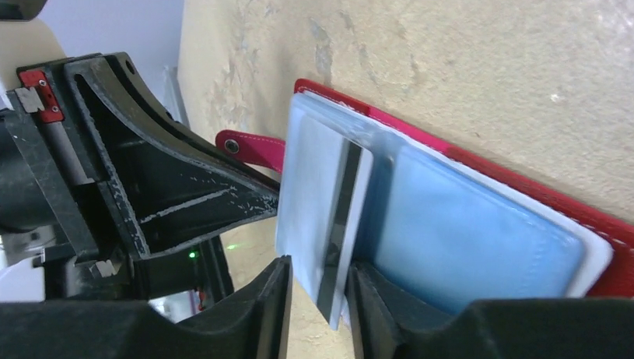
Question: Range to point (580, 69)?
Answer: 0.075m

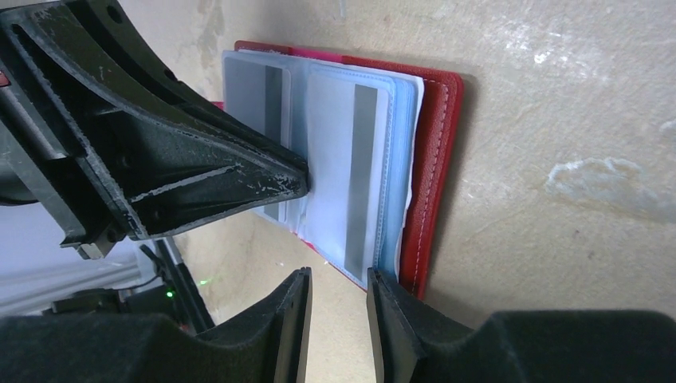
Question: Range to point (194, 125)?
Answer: 0.149m

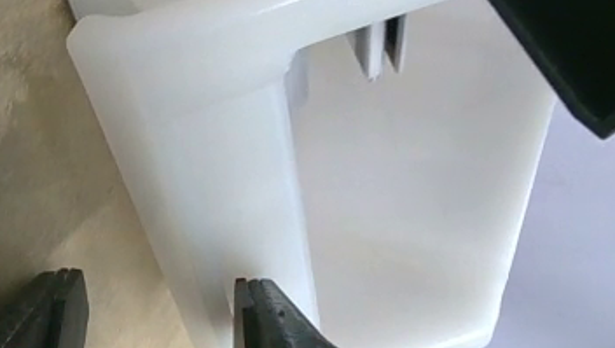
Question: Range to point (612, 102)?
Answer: 0.163m

